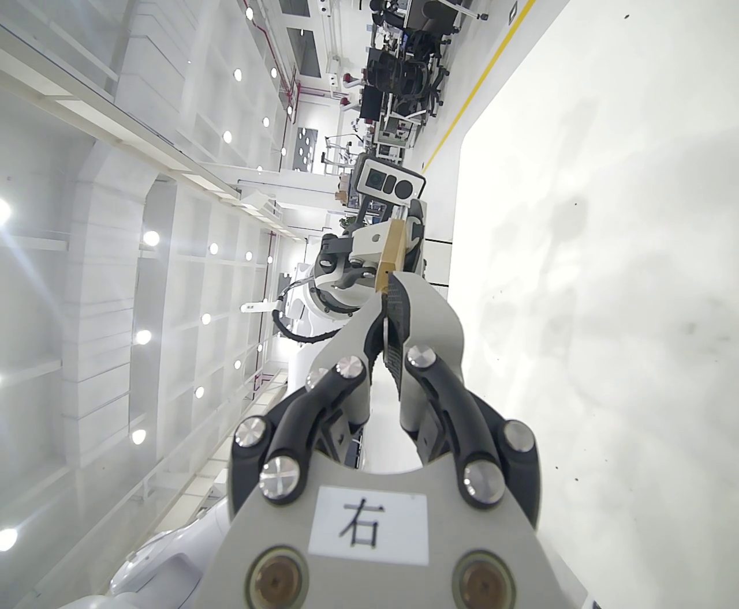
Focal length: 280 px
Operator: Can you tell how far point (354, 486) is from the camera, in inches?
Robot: 2.3
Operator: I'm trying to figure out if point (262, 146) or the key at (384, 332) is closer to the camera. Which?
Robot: key at (384, 332)
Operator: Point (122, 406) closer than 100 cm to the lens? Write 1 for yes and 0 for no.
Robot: 0
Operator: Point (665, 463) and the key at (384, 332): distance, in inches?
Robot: 8.6
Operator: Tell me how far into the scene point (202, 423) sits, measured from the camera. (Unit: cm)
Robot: 487.6
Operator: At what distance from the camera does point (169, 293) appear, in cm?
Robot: 390.5
